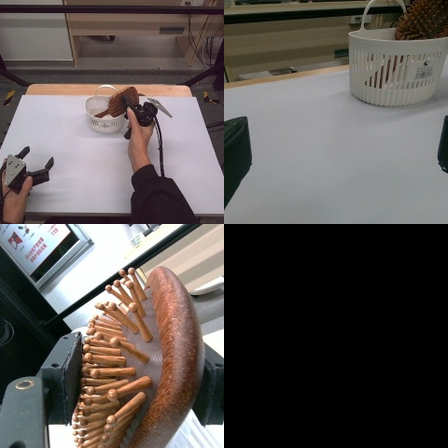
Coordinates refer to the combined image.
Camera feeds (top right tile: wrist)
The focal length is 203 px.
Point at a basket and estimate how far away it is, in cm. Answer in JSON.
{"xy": [397, 70], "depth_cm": 28.5}
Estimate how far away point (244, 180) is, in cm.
19.7
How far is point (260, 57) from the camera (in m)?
1.393
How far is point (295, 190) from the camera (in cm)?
18.5
